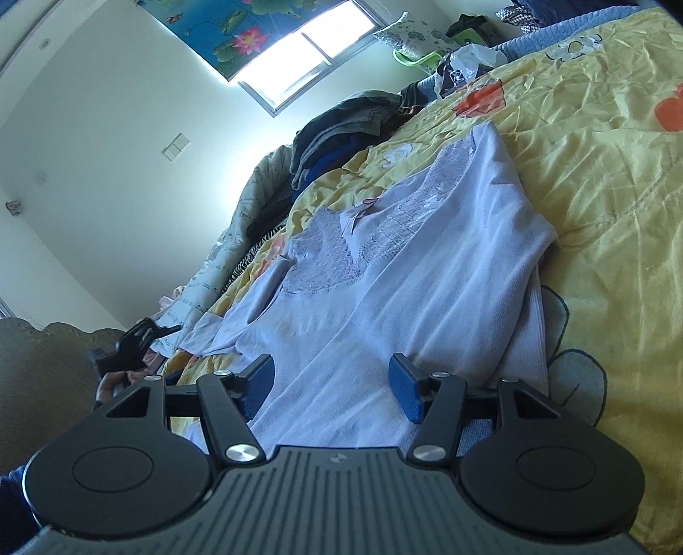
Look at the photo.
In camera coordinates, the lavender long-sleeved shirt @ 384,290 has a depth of 0.205 meters.
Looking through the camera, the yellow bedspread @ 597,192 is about 0.121 meters away.
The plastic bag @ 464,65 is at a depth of 0.502 meters.
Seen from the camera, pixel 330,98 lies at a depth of 1.810 meters.
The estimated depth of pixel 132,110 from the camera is 1.492 meters.
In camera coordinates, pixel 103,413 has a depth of 0.058 meters.
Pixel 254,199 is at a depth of 0.968 meters.
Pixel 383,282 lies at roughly 0.212 meters from the camera.
